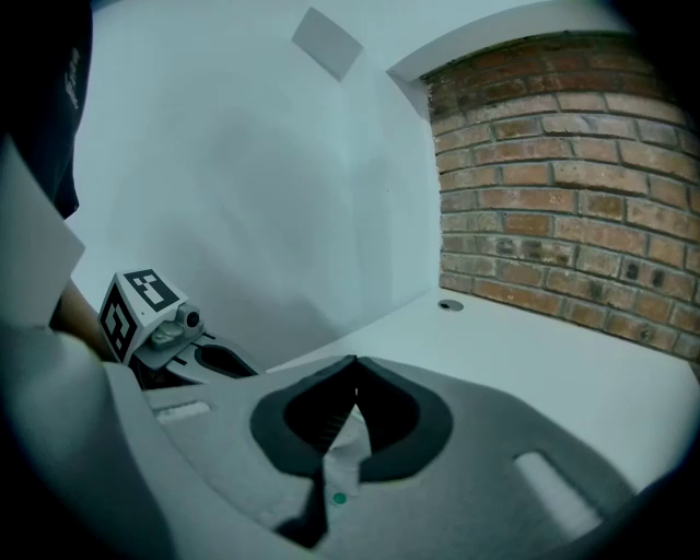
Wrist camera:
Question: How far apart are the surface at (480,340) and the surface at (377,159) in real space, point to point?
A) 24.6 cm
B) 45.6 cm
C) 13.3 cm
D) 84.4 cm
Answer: B) 45.6 cm

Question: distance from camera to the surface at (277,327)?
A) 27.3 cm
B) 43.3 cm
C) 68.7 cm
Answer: B) 43.3 cm

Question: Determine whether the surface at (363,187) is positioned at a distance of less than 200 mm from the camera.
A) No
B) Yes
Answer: A) No

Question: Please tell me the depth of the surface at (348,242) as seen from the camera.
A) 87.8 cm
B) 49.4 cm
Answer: B) 49.4 cm

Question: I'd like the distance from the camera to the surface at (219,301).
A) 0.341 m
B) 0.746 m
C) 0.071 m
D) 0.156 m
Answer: A) 0.341 m

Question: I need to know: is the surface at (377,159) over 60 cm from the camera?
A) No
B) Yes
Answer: A) No

